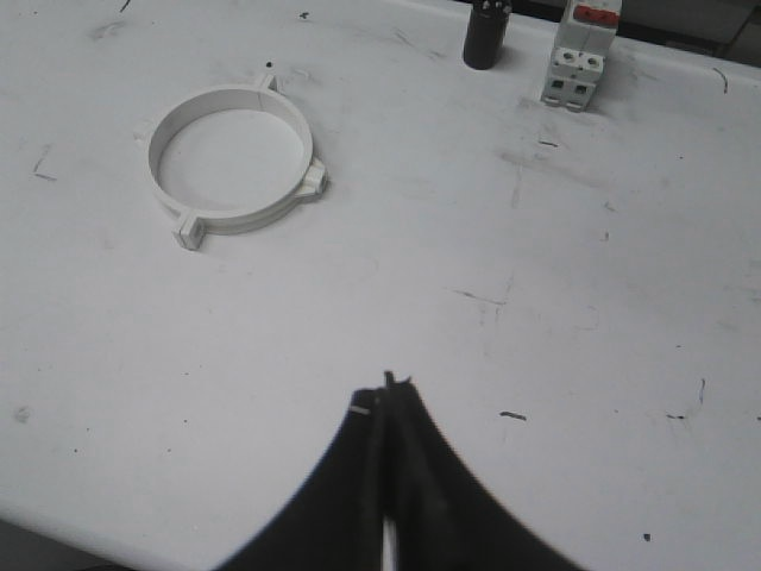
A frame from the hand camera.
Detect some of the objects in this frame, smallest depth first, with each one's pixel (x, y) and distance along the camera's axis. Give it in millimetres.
white plastic ring: [308, 182], 415 mm
white circuit breaker: [586, 32], 421 mm
black cylinder: [489, 18], 444 mm

